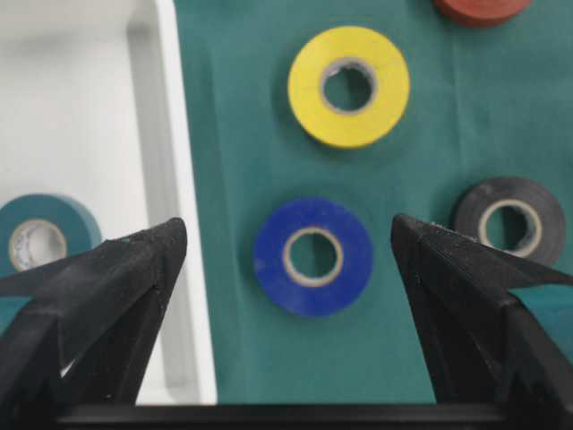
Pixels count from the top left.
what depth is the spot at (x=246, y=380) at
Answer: Roughly 0.379 meters.
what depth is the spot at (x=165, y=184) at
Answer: Roughly 0.381 meters.
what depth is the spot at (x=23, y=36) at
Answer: Roughly 0.385 meters.
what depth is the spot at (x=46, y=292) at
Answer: Roughly 0.101 meters.
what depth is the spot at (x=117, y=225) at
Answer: Roughly 0.384 meters.
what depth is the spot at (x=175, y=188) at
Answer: Roughly 0.345 meters.
